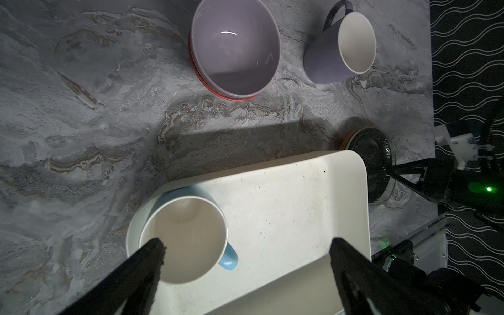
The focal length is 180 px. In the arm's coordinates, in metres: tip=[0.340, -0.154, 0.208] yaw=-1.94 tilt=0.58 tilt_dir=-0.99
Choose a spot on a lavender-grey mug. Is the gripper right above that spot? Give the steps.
Lavender-grey mug: at (340, 55)
Where the gripper would land: (213, 200)
Gap right in the picture ≈ 0.195 m
Gap up in the picture ≈ 0.180 m
Picture right, in the arm's axes = (cos(yaw), sin(yaw)) = (cos(-1.94), sin(-1.94)) = (-0.361, -0.933)
Picture up, in the arm's axes = (-sin(yaw), cos(yaw)) = (0.933, -0.361)
Move = gap right × picture right + gap up × picture up = 0.195 × (-0.361, -0.933) + 0.180 × (0.933, -0.361) = (0.098, -0.247) m
Target = tip + move = (0.340, -0.154) + (0.098, -0.247) = (0.438, -0.401) m
Distance to move = √(0.098² + (-0.247)²) = 0.266 m
Lined up (within 0.02 m)? 0.266 ≥ 0.02, so no
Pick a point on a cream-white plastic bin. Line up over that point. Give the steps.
Cream-white plastic bin: at (294, 201)
Where the gripper would land: (213, 200)
Gap right in the picture ≈ 0.178 m
Gap up in the picture ≈ -0.050 m
Picture right, in the arm's axes = (cos(yaw), sin(yaw)) = (cos(-1.94), sin(-1.94)) = (-0.361, -0.933)
Picture up, in the arm's axes = (-sin(yaw), cos(yaw)) = (0.933, -0.361)
Move = gap right × picture right + gap up × picture up = 0.178 × (-0.361, -0.933) + (-0.050) × (0.933, -0.361) = (-0.111, -0.148) m
Target = tip + move = (0.340, -0.154) + (-0.111, -0.148) = (0.229, -0.302) m
Distance to move = √((-0.111)² + (-0.148)²) = 0.185 m
Lined up already (within 0.02 m)? 0.185 ≥ 0.02, so no
